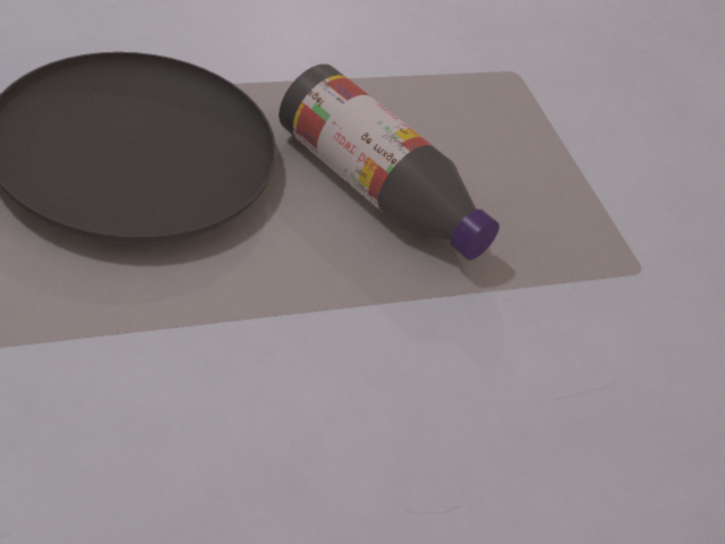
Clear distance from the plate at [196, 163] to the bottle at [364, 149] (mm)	8 mm
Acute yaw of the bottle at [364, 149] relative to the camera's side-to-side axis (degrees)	47°
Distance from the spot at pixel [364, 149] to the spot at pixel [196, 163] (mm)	113 mm
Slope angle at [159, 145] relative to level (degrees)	0°
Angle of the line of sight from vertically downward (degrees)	46°
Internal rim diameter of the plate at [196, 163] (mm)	180 mm
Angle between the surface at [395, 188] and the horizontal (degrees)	65°
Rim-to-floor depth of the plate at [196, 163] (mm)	18 mm
